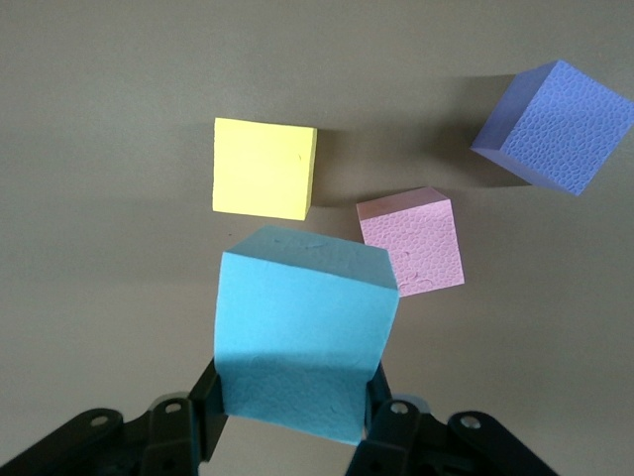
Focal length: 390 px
### I'd like to know the distance between the yellow block at pixel (263, 161) and the pink block at pixel (410, 223). Use a full sentence.
The yellow block at pixel (263, 161) and the pink block at pixel (410, 223) sit about 103 millimetres from each other.

### Tell me how wide the yellow block at pixel (263, 161) is. Use a full sentence.
In reality, the yellow block at pixel (263, 161) is 63 millimetres wide.

